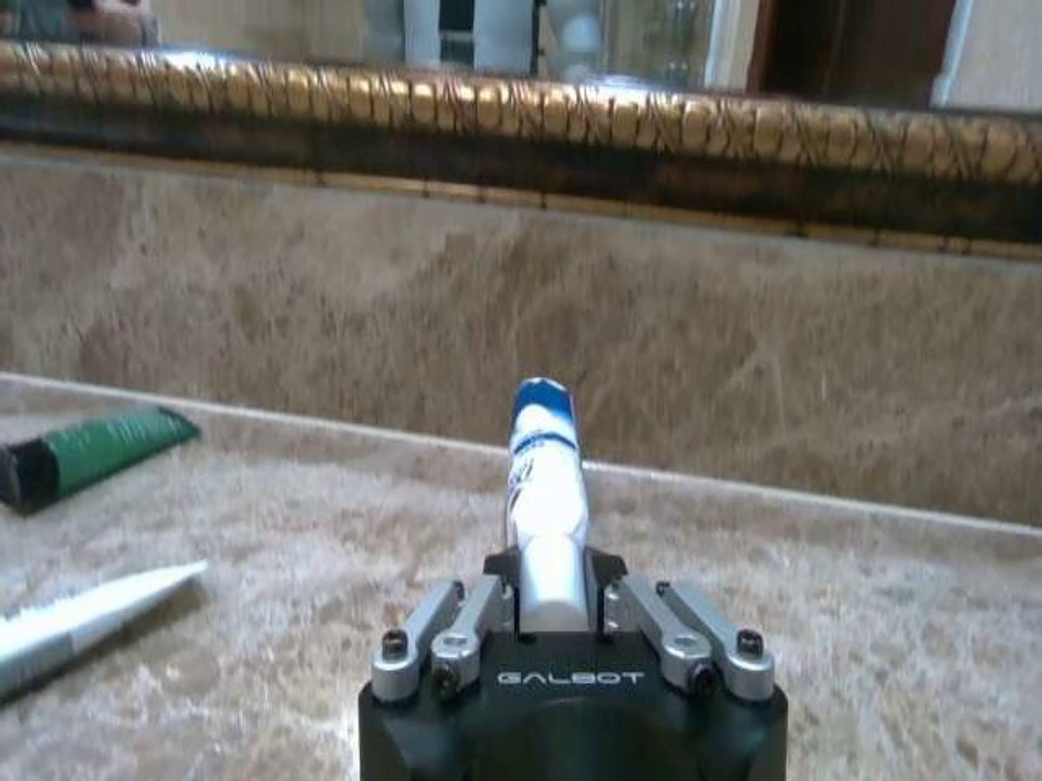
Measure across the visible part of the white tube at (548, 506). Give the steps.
Physical size ~ 3.6 cm
Edges: (507, 506), (588, 506)
Apparent size = 588 - 507 = 81 px
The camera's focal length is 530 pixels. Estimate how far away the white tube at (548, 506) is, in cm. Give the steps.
Depth = focal length * physical size / apparent size = 530 * 3.6 / 81 = 23.6 cm
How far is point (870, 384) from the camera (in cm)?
32.8
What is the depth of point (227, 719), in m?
0.19
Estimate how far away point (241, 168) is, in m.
0.35
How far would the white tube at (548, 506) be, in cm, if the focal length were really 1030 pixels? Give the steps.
Depth = focal length * physical size / apparent size = 1030 * 3.6 / 81 = 45.8 cm
